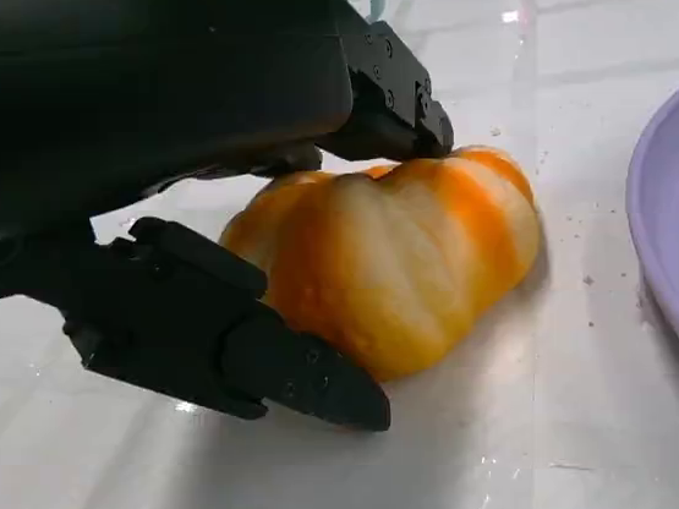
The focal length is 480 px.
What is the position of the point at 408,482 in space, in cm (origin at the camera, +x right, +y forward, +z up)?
(1.8, 12.3, -5.9)

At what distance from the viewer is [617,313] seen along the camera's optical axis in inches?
5.39

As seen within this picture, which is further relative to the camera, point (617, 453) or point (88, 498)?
point (88, 498)

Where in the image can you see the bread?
(390, 261)

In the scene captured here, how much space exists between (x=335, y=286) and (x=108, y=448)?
0.104m

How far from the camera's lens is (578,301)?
0.471ft

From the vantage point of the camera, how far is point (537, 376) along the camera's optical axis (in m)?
0.131

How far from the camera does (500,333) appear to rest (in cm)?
14.5

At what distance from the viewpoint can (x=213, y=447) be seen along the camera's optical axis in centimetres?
14.9

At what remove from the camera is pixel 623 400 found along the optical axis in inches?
4.70

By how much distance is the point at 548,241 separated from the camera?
164mm

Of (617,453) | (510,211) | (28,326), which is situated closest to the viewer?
(617,453)

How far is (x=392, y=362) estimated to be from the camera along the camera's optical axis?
0.123 meters

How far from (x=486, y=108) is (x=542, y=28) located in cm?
9.2

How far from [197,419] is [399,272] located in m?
0.087

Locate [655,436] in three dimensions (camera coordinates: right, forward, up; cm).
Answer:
(7.6, 11.1, -4.4)

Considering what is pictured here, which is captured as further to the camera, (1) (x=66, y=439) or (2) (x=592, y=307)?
(1) (x=66, y=439)

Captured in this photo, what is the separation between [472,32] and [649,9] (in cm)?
9.9
